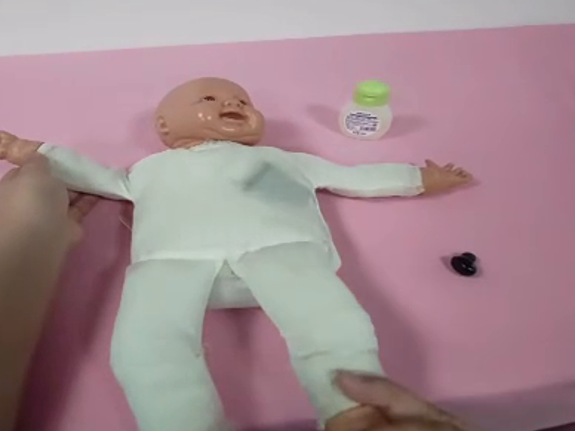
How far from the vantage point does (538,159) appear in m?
0.595

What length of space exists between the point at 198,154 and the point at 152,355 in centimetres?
23.3

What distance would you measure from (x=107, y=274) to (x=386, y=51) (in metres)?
0.709

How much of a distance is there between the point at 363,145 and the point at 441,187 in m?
0.120

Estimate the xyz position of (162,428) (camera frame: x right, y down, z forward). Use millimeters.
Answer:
(-72, 152, 303)

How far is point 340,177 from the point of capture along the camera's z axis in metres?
0.483

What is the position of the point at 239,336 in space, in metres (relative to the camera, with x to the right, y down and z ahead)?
(-0.039, 0.114, 0.392)

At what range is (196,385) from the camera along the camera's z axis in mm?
314

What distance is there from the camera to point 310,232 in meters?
0.409

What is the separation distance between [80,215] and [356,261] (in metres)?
0.266

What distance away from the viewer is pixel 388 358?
40.4 cm

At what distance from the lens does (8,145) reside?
0.422 metres

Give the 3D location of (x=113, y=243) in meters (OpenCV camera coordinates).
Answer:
(-0.164, 0.035, 0.449)

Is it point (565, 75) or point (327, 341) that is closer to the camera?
point (327, 341)

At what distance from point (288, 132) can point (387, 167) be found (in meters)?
0.160

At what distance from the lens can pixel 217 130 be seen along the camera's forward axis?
456 millimetres

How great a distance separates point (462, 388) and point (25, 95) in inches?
27.35

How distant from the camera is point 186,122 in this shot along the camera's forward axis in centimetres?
45.7

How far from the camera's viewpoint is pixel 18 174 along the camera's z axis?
0.375m
